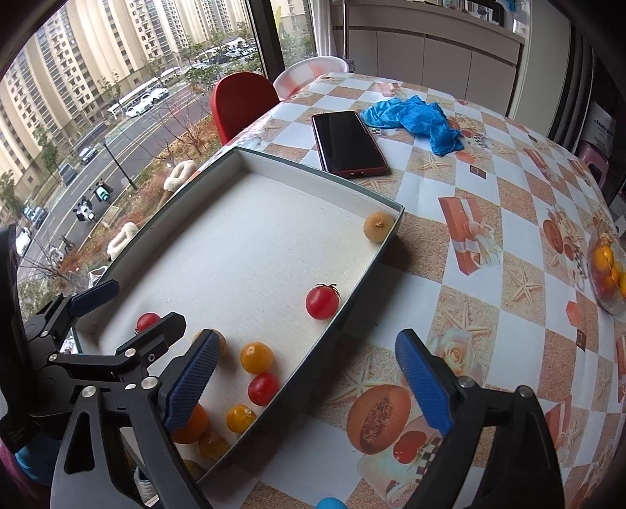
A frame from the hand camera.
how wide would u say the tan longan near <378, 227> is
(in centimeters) 2.1cm wide.
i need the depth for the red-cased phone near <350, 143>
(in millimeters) About 274mm from the camera.
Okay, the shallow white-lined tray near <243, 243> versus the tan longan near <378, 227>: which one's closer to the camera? The closer one is the tan longan.
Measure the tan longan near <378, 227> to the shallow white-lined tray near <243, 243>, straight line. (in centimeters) Roughly 12.2cm in a straight line.
